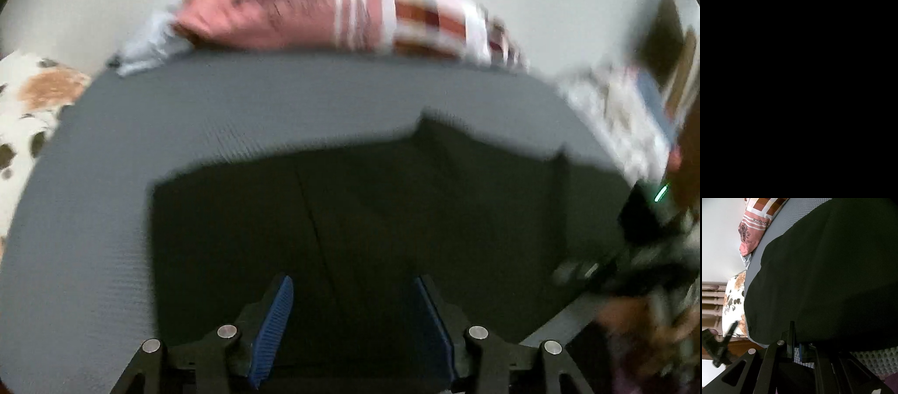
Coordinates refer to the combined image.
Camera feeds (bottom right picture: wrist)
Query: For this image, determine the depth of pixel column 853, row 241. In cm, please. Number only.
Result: 6.2
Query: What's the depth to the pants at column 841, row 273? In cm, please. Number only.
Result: 7.4
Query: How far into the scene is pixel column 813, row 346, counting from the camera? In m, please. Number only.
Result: 0.067
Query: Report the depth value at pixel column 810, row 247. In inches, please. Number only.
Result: 4.1
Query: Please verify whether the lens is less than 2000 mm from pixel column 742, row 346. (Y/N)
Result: Y.
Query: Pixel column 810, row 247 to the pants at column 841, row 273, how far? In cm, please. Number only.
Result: 5.5
